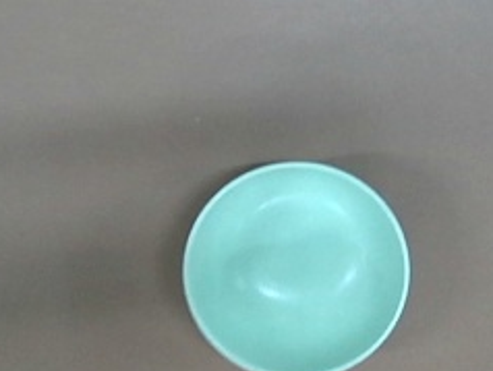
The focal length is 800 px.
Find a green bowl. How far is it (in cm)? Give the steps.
Location: (295, 268)
Edge pixels: (183, 272), (411, 272)
Size in the image = 411 - 183 = 228 px
True size ≈ 13.8 cm
Depth = focal length * true size / size in the image = 800 * 13.8 / 228 = 48.4 cm
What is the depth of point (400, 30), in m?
0.507
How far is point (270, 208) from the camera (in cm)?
51.3
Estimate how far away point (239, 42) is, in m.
0.508
